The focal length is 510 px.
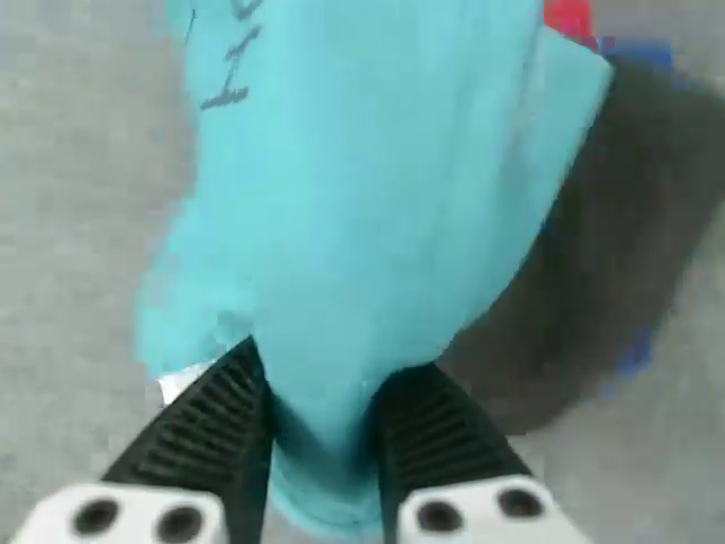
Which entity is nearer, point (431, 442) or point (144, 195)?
point (431, 442)

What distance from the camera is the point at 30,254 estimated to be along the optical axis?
0.26 meters

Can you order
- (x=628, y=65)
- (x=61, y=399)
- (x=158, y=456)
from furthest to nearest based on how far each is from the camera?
(x=61, y=399), (x=628, y=65), (x=158, y=456)

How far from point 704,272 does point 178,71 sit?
27.6 cm

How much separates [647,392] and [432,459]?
229 millimetres

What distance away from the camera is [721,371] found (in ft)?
0.87

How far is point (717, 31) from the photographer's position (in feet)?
0.79

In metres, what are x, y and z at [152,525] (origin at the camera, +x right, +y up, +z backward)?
(-0.027, -0.035, -0.069)

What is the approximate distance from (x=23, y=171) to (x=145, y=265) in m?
0.07

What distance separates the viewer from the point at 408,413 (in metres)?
0.10

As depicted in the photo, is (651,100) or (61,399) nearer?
(651,100)

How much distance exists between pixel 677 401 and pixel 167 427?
0.887 feet

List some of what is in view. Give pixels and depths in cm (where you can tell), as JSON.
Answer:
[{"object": "dark shirt", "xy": [612, 227], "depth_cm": 25.6}, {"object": "teal shirt", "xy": [374, 170]}]

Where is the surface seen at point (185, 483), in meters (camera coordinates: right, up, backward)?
(-0.027, -0.034, -0.081)

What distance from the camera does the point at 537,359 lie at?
26.7 centimetres

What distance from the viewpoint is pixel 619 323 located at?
0.863ft

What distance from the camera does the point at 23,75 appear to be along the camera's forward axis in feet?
0.82

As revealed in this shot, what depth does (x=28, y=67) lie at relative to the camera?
0.25 meters
